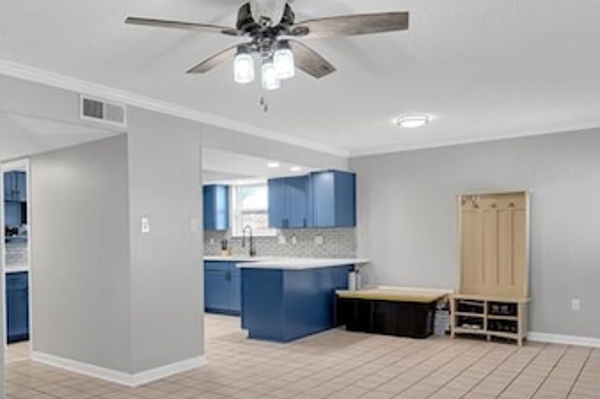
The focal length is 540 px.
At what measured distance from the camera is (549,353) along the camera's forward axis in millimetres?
5815

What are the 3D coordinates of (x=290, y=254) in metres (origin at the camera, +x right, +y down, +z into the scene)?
(-0.18, 0.89, 8.47)

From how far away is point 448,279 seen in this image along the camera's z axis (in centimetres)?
707

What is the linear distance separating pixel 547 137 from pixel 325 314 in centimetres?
332

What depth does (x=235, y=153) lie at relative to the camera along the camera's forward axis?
573cm

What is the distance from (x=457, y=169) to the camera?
23.3ft

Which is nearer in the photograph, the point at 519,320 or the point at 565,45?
the point at 565,45

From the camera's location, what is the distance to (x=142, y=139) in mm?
4591

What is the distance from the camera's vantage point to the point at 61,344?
16.1ft

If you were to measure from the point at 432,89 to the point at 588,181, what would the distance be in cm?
271

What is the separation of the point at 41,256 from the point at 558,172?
568 centimetres

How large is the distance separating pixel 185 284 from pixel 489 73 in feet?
10.1

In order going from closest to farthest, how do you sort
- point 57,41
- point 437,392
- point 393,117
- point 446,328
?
1. point 57,41
2. point 437,392
3. point 393,117
4. point 446,328

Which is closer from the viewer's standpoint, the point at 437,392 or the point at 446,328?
the point at 437,392

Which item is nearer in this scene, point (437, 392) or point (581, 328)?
point (437, 392)

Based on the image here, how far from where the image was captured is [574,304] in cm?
630

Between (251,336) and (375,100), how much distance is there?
3226mm

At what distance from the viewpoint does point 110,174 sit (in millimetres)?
4532

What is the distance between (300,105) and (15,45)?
2.52 m

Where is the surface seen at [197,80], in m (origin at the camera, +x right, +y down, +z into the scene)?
(-0.80, -0.90, 4.16)

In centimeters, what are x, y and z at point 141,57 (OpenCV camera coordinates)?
(-108, -94, 359)

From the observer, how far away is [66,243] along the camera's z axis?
16.0 feet

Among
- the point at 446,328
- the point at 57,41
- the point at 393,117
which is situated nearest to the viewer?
the point at 57,41
